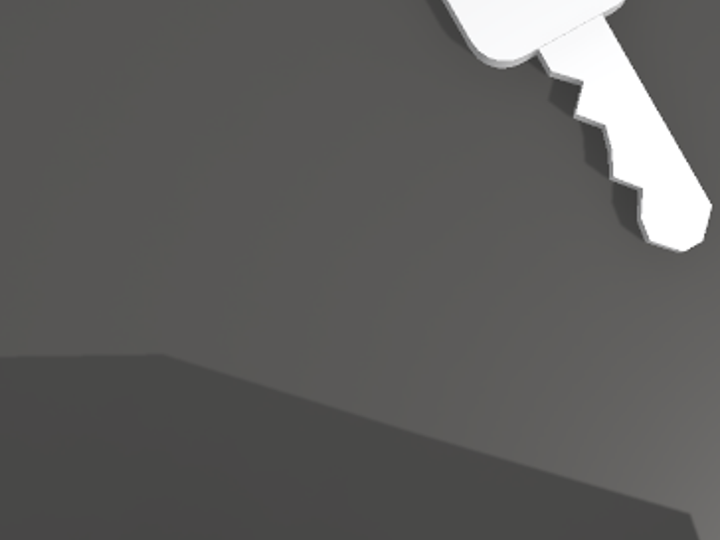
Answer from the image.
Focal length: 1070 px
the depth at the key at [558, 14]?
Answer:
12.1 centimeters
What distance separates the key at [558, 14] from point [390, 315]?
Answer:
4.0 centimeters
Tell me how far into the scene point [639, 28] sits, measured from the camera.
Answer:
12.5 centimeters
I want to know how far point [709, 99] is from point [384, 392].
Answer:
5.2 centimeters
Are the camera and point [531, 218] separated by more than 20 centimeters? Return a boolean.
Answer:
false
